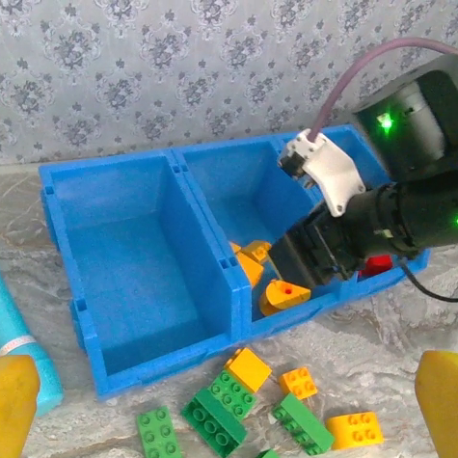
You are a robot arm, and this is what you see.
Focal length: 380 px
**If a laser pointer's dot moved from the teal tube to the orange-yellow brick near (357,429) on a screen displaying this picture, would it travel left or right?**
right

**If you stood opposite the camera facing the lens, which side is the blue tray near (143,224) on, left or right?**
right

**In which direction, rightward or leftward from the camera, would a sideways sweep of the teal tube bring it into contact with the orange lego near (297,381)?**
rightward

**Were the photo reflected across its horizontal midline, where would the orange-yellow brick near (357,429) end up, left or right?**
right

